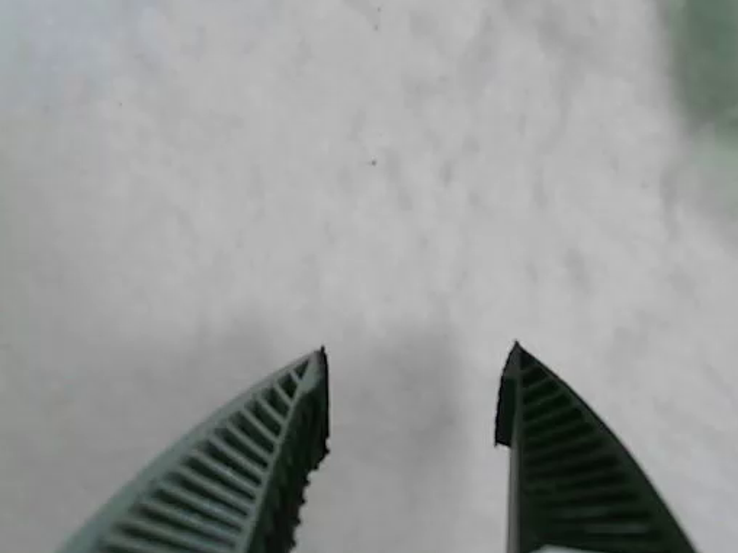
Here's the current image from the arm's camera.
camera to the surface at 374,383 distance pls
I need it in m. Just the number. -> 0.141
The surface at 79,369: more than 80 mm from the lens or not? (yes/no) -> yes
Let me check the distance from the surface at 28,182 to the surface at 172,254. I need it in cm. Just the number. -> 3.7
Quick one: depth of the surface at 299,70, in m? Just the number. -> 0.145
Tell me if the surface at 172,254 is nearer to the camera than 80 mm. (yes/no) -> no
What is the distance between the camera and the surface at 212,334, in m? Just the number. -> 0.143
